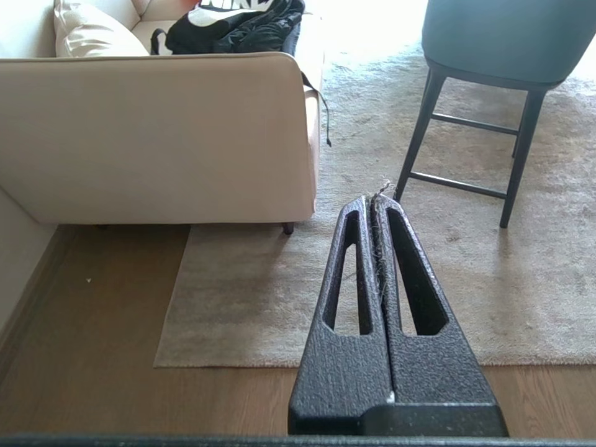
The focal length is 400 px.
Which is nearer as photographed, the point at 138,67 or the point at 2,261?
the point at 138,67

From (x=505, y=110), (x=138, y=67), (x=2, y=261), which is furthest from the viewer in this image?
(x=505, y=110)

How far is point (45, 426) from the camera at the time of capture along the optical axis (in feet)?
3.431

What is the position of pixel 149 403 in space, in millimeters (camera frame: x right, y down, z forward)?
(-377, 462, 1066)

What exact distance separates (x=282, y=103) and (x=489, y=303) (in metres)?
0.803

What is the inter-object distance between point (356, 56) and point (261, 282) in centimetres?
129.2

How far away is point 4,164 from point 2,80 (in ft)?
0.919

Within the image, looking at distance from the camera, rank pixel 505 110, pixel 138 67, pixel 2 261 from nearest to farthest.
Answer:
1. pixel 138 67
2. pixel 2 261
3. pixel 505 110

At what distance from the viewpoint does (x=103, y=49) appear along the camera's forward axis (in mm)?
988

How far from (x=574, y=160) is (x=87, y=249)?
69.47 inches

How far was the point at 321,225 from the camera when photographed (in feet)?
4.400

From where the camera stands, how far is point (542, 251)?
119.7cm

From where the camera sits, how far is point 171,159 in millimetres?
1019

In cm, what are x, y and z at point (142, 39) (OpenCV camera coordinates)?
(-51.0, -60.9, 138.3)

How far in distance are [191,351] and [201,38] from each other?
87.7cm

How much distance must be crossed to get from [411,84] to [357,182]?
26.06 inches

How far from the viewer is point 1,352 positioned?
1.150m

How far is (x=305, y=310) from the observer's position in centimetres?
115.0

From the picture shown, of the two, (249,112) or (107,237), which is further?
(107,237)

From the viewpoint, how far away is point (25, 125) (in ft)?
3.161

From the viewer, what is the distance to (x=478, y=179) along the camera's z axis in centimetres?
140.6

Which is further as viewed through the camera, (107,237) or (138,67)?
(107,237)

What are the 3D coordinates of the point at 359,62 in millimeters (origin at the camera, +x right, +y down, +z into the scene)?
(297, -778, 1917)
